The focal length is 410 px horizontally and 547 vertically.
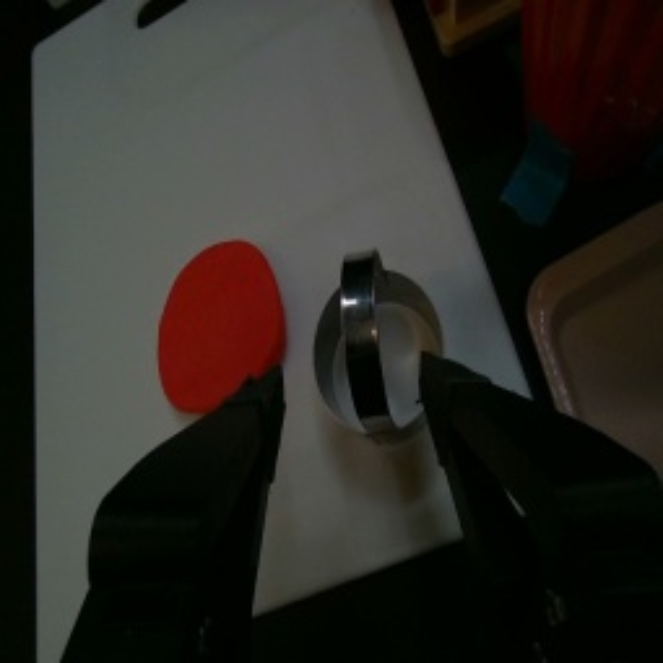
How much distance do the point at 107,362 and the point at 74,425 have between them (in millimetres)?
32

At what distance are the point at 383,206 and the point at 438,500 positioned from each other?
0.359 ft

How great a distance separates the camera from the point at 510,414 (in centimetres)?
9.6

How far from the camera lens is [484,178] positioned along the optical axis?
7.80 inches

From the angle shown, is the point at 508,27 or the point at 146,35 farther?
the point at 146,35

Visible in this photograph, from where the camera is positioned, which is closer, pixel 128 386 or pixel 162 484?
pixel 162 484

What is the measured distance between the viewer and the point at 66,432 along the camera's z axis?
228 millimetres

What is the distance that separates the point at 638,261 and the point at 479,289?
6.3 centimetres

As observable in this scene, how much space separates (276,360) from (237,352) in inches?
0.76

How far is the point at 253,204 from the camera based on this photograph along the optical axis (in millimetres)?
230

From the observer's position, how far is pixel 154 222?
247 mm

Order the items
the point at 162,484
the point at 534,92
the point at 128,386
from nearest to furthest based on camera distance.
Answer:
1. the point at 162,484
2. the point at 534,92
3. the point at 128,386

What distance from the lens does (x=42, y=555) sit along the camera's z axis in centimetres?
21.2

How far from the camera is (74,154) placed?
0.282 metres

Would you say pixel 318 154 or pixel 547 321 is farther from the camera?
pixel 318 154

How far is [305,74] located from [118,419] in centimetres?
18.4

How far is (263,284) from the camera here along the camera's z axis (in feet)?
0.663

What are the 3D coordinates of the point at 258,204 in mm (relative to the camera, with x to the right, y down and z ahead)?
(-41, -54, 229)

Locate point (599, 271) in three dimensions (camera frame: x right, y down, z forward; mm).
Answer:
(112, -19, 170)

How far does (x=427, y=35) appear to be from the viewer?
0.741ft

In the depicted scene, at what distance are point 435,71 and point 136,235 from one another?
7.45 inches

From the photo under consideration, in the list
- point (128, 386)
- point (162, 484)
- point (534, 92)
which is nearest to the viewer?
point (162, 484)

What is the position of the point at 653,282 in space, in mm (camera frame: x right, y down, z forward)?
(133, -15, 168)
